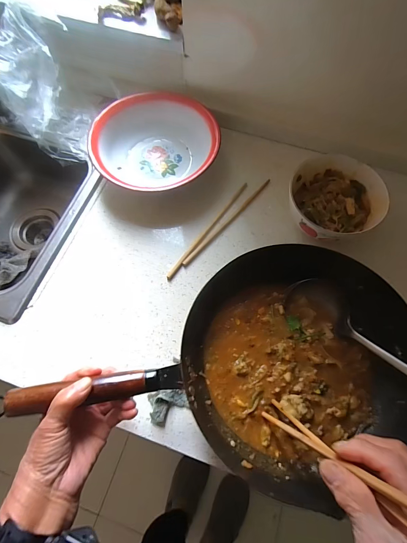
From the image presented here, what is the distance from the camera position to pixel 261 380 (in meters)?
0.411

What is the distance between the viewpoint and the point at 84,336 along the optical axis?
1.540 ft

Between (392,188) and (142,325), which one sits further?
(392,188)

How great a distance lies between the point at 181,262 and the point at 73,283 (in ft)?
0.599

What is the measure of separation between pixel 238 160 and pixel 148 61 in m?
0.245

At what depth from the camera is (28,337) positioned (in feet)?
1.557

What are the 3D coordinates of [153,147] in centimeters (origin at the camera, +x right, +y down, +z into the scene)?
(-9.8, -24.5, 59.4)

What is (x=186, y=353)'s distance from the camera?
37.8 cm

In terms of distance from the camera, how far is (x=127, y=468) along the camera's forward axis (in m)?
1.124

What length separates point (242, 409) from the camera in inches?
15.53

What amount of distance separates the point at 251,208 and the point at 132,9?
1.297ft

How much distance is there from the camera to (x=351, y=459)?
0.253 meters

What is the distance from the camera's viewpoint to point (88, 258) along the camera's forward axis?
0.516 metres

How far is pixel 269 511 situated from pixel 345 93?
1260 mm

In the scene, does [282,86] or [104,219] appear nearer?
[104,219]

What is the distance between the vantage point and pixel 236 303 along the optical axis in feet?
1.485

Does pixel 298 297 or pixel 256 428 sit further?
pixel 298 297

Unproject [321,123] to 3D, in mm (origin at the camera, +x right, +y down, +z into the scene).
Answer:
(241, -301, 609)

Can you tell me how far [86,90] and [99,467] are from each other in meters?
1.175

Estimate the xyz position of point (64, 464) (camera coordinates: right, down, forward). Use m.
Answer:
(-0.143, 0.198, 0.308)

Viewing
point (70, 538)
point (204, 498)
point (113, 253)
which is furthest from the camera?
point (204, 498)

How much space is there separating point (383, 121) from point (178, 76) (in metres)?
0.408

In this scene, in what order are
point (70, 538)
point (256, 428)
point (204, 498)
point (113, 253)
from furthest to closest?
point (204, 498), point (113, 253), point (256, 428), point (70, 538)
